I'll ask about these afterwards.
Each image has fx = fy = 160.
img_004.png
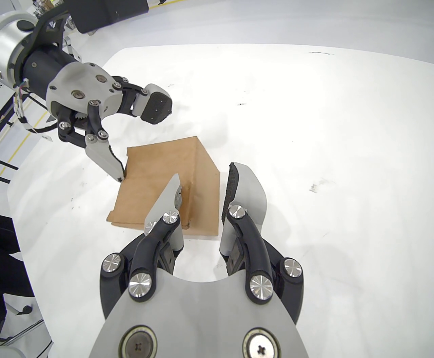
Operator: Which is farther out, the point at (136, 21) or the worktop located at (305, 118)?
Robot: point at (136, 21)
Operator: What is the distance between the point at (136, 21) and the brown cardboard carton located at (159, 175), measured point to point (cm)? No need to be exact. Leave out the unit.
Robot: 357
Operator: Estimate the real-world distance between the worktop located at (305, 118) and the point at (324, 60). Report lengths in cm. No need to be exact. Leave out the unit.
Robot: 12
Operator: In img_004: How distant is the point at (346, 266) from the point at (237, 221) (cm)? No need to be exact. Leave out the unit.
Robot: 13
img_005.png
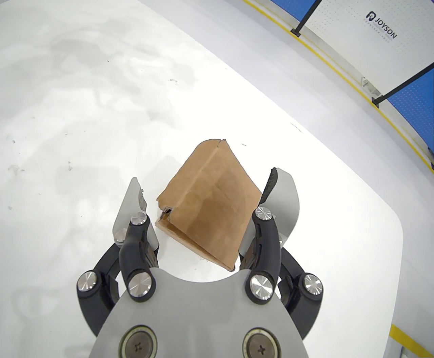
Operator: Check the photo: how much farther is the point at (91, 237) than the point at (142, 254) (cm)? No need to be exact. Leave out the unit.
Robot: 12
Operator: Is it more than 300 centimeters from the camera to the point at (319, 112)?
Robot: no
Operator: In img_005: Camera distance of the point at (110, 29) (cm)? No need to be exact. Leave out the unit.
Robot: 29
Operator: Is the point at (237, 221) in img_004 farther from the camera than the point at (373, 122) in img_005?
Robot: no
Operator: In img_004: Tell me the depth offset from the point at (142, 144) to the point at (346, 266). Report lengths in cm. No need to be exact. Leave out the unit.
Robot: -16
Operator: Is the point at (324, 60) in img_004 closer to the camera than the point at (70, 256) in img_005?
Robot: no
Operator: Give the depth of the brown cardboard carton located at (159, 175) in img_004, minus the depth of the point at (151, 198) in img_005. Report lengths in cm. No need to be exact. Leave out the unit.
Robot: -8
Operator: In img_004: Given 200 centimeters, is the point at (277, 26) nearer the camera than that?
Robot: yes
